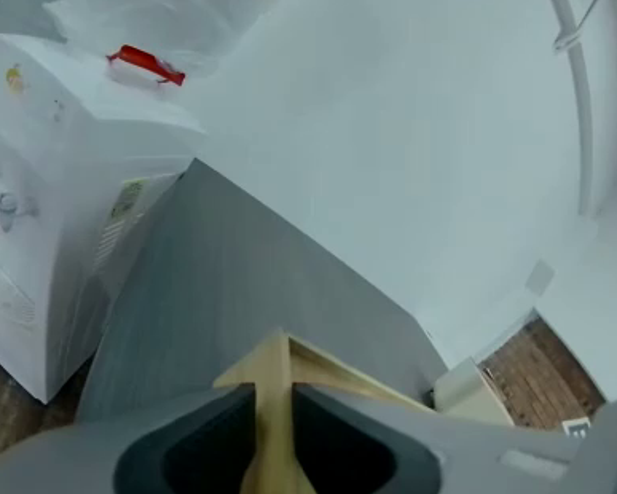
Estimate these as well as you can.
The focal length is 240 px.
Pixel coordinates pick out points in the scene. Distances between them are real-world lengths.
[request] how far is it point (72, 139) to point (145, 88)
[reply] It's about 0.152 meters.
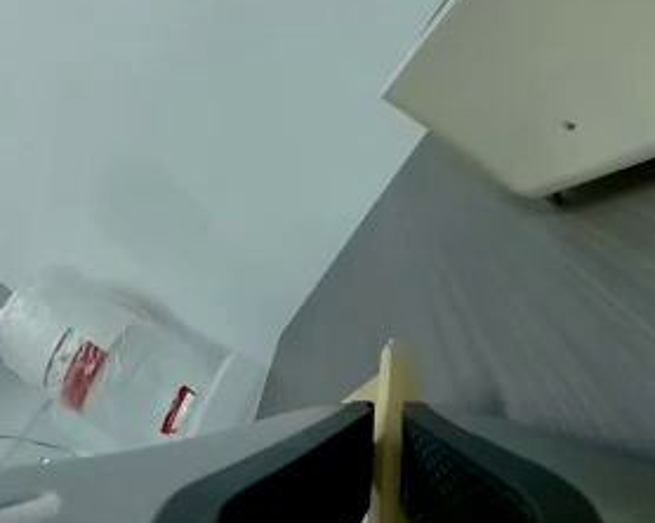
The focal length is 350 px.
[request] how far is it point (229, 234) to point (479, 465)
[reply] It's about 0.746 meters.
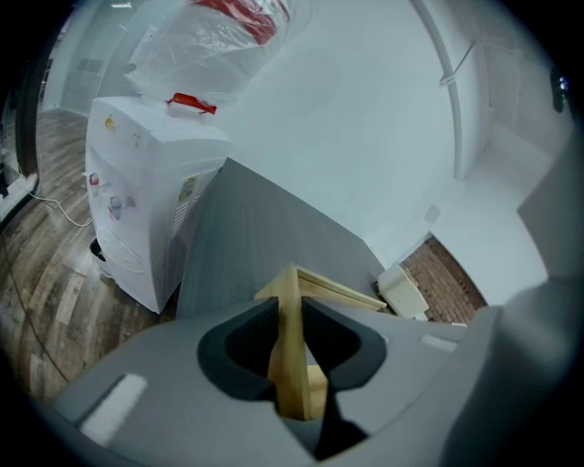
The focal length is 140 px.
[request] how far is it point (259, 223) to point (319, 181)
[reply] It's about 0.456 meters.
